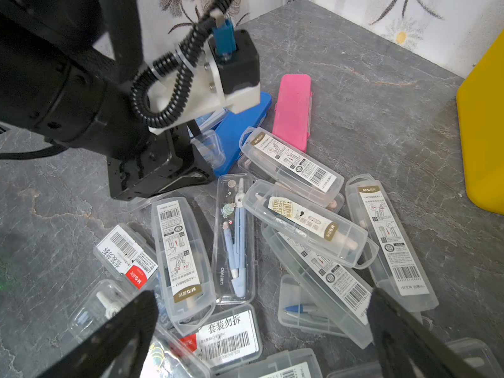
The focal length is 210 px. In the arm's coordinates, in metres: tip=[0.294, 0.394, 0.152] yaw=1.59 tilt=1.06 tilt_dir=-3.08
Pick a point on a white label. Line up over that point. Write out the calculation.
White label: at (406, 272)
Where the gripper would land: (270, 322)
Gap right in the picture ≈ 0.123 m
Gap up in the picture ≈ 0.035 m
Picture right, in the arm's axes = (cos(yaw), sin(yaw)) = (cos(1.59), sin(1.59)) = (-0.019, 1.000)
Picture up, in the arm's axes = (-sin(yaw), cos(yaw)) = (-1.000, -0.019)
Move = gap right · picture right + gap up · picture up = 0.123 · (-0.019, 1.000) + 0.035 · (-1.000, -0.019) = (-0.037, 0.122) m
Target = tip + move = (0.294, 0.394) + (-0.037, 0.122) = (0.257, 0.516) m
Length of the move = √((-0.037)² + 0.122²) = 0.127 m
Already lined up (within 0.02 m)? 0.127 ≥ 0.02, so no
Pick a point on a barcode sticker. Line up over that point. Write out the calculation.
Barcode sticker: at (126, 256)
Where the gripper would land: (270, 322)
Gap right in the picture ≈ -0.156 m
Gap up in the picture ≈ 0.056 m
Picture right, in the arm's axes = (cos(yaw), sin(yaw)) = (cos(1.59), sin(1.59)) = (-0.019, 1.000)
Picture up, in the arm's axes = (-sin(yaw), cos(yaw)) = (-1.000, -0.019)
Move = gap right · picture right + gap up · picture up = -0.156 · (-0.019, 1.000) + 0.056 · (-1.000, -0.019) = (-0.053, -0.157) m
Target = tip + move = (0.294, 0.394) + (-0.053, -0.157) = (0.241, 0.237) m
Length of the move = √((-0.053)² + (-0.157)²) = 0.166 m
Already lined up (within 0.02 m)? 0.166 ≥ 0.02, so no
